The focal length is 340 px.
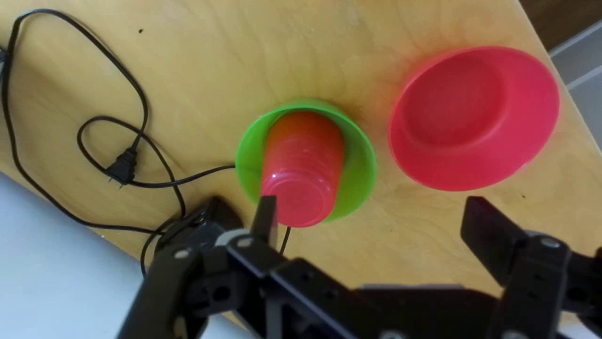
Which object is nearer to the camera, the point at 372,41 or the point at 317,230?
the point at 372,41

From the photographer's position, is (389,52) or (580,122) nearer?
(389,52)

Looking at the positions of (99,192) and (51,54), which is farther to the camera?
(99,192)

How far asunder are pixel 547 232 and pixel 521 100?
6.95 inches

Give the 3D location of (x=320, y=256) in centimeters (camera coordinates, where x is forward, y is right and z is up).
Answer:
(41.5, 2.1, -10.3)

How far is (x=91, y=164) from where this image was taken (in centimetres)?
36.4

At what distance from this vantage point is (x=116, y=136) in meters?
0.34

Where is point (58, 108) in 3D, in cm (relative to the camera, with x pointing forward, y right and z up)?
(32.8, -23.3, 6.0)

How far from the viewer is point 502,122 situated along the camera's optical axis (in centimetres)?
29.7

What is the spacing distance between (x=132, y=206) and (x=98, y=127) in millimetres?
99

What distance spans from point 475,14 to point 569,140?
0.15m

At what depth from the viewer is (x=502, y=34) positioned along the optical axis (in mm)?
262

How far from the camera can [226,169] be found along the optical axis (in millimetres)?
352

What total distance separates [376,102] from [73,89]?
0.28 m

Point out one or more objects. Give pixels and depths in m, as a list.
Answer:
- pink cup [301, 165]: 0.250 m
- green bowl [360, 174]: 0.308 m

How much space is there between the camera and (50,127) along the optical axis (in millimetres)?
341

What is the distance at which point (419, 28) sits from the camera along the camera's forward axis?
26.5cm

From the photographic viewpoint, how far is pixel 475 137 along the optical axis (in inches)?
12.18
